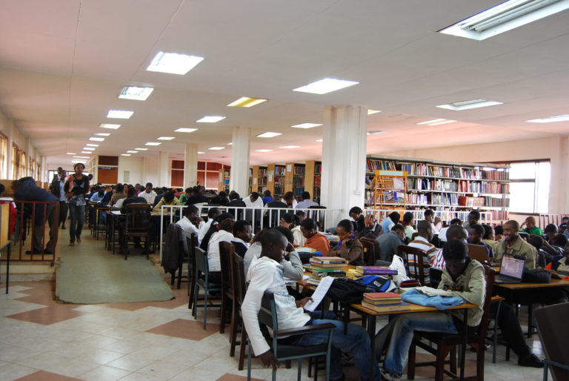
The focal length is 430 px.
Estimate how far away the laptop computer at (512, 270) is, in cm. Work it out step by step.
Edges: (511, 255), (511, 283)
Real size ≈ 25.1 cm
Size in pixels = 283 - 255 = 28 px
Depth = focal length · real size / size in pixels = 430 · 25.1 / 28 = 385.5 cm
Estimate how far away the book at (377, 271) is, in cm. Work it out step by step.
Edges: (356, 269), (398, 271)
Real size ≈ 36.0 cm
Size in pixels = √((398 - 356)² + (271 - 269)²) = 42 px
Depth = focal length · real size / size in pixels = 430 · 36.0 / 42 = 368.6 cm
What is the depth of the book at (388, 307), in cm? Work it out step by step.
Edges: (361, 304), (410, 305)
Real size ≈ 31.9 cm
Size in pixels = √((410 - 361)² + (305 - 304)²) = 49 px
Depth = focal length · real size / size in pixels = 430 · 31.9 / 49 = 279.9 cm
